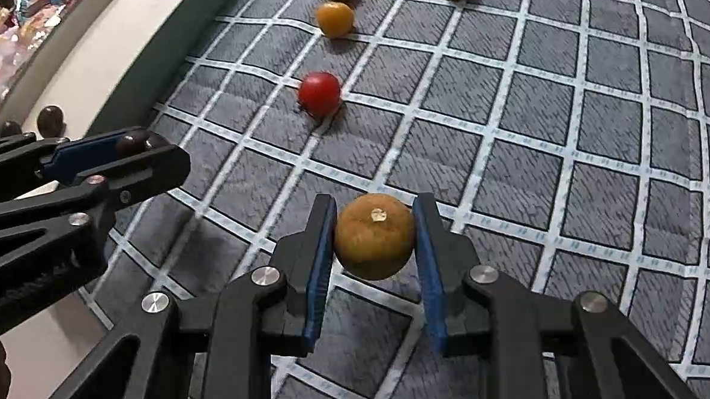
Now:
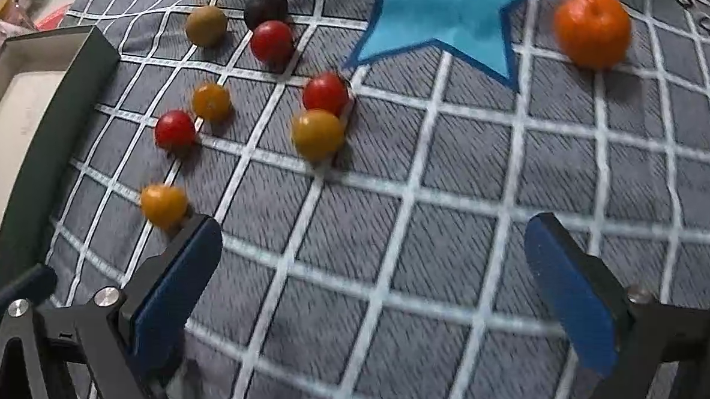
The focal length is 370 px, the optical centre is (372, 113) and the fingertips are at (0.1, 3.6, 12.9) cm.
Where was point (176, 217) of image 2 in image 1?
[344, 31]
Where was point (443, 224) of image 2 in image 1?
[546, 32]
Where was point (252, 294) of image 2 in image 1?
[414, 68]
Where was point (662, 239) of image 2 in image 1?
[688, 59]
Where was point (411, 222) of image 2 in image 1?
[525, 30]
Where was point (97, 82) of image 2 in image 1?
out of view
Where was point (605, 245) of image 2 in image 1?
[650, 56]
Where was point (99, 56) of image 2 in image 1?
out of view
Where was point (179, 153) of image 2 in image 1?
out of view
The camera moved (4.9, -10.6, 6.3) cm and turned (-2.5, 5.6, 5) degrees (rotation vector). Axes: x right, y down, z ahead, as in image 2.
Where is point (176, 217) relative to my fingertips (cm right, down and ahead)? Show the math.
Same point in image 1: (344, 31)
Lens distortion: too large to triangulate
Estimated depth ≈ 14.7 cm
Right of the camera ≈ -8.9 cm
Down from the camera ≈ 4.7 cm
Offset = (right, down, depth) - fingertips = (-8.9, 4.7, 14.7) - (0.1, 3.6, 12.9) = (-9.0, 1.1, 1.8) cm
Between the fingers? no
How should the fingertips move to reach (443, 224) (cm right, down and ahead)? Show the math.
Same point in image 1: (546, 32)
Lens distortion: too large to triangulate
Estimated depth ≈ 13.6 cm
Right of the camera ≈ 2.7 cm
Down from the camera ≈ 4.2 cm
Offset = (right, down, depth) - fingertips = (2.7, 4.2, 13.6) - (0.1, 3.6, 12.9) = (2.6, 0.6, 0.7) cm
Between the fingers? maybe
